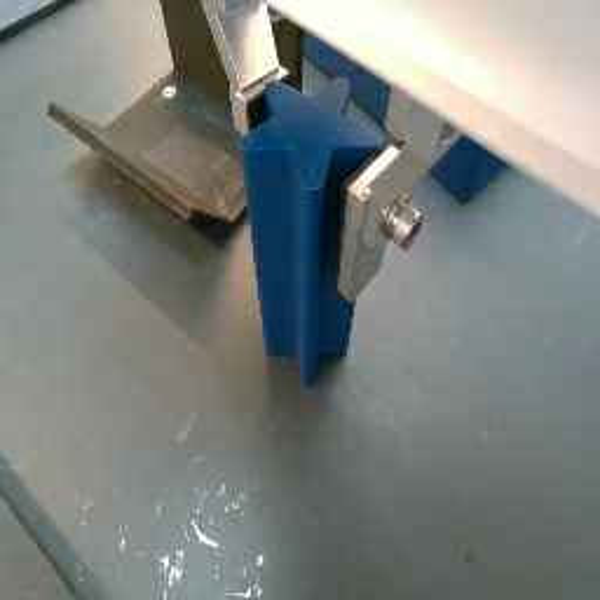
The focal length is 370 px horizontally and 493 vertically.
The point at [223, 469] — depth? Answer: 6.6 inches
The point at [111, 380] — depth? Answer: 7.3 inches
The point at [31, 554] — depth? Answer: 5.6 inches
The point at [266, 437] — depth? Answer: 6.9 inches
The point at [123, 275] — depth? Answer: 8.4 inches
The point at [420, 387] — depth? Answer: 7.3 inches
